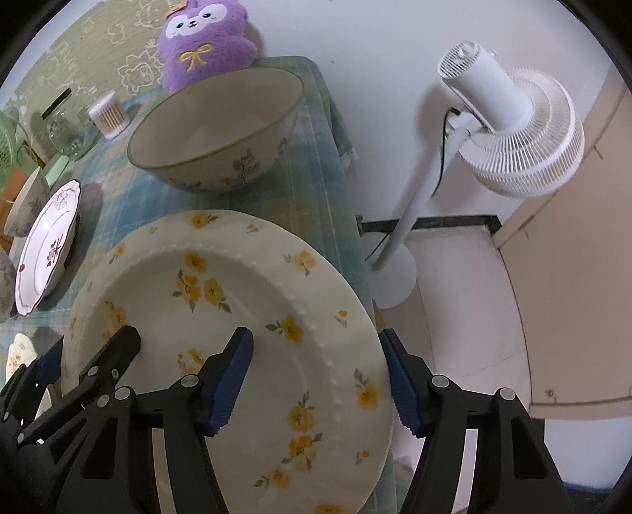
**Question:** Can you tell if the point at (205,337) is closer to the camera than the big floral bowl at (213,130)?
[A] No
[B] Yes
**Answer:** [B] Yes

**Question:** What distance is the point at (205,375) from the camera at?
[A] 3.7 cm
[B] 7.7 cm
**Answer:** [B] 7.7 cm

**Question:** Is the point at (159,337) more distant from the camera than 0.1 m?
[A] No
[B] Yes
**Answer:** [B] Yes

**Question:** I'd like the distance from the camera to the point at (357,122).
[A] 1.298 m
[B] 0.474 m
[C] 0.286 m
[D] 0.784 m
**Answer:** [B] 0.474 m

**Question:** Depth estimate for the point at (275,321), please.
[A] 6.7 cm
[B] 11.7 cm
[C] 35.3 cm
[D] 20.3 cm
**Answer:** [B] 11.7 cm

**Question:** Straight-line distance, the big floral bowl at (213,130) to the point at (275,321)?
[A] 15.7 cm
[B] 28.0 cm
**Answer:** [A] 15.7 cm

